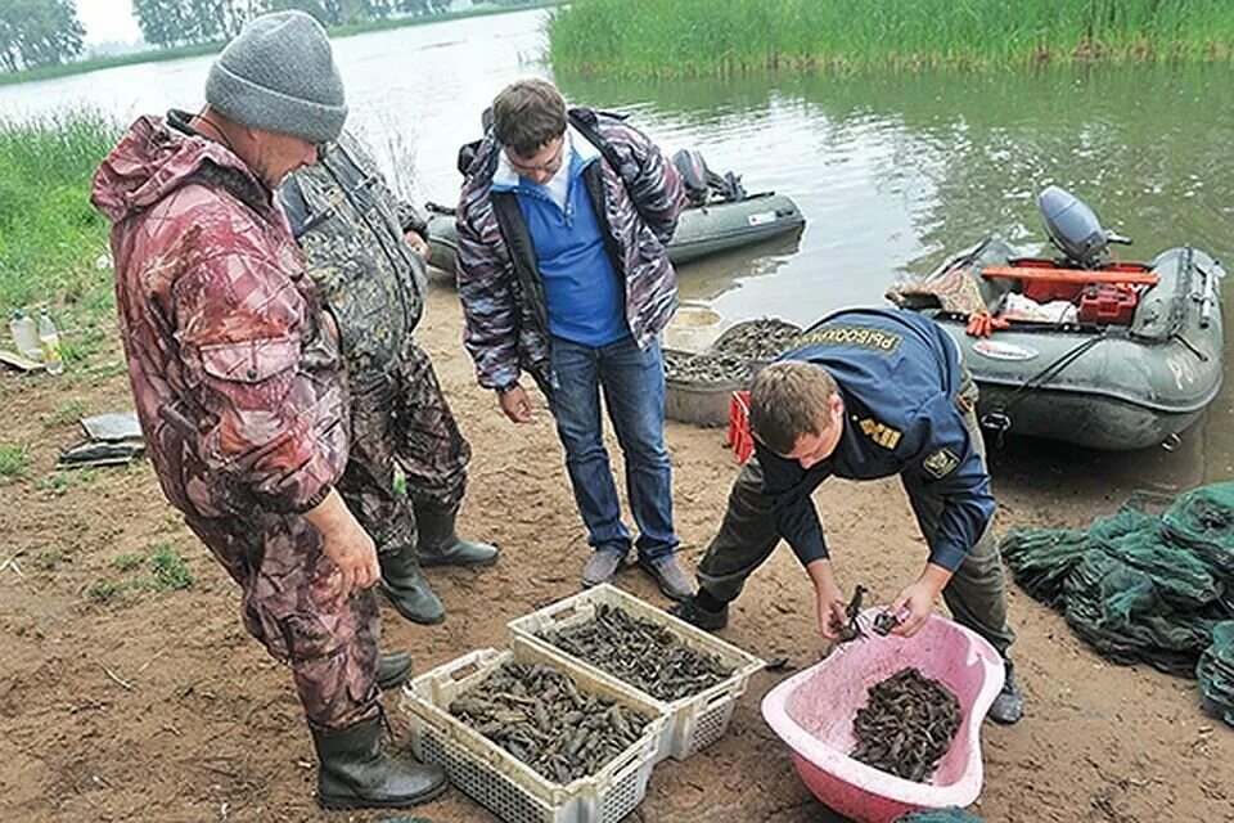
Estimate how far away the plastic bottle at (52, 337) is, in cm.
628.1
